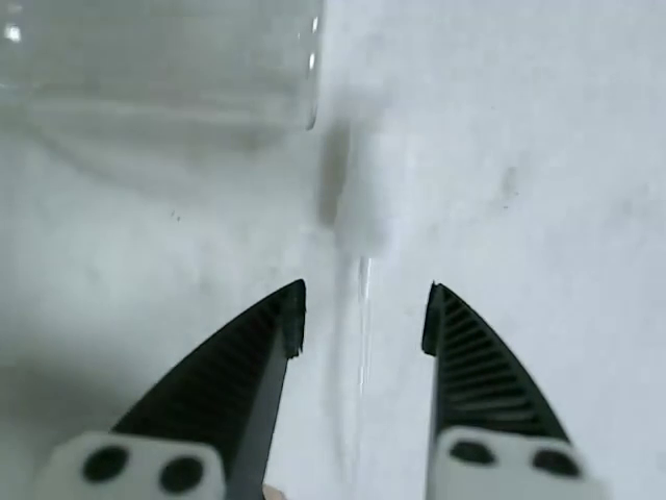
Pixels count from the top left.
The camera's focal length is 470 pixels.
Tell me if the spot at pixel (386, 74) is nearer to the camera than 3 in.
no
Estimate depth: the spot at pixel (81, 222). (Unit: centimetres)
That's 15.9 cm.
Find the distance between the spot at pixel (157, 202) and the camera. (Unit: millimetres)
The camera is 158 mm from the spot at pixel (157, 202).
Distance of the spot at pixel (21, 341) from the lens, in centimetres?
Close to 16.9 cm.
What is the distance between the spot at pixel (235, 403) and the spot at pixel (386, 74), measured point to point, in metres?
Looks like 0.110 m.
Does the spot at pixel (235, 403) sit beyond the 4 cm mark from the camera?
yes
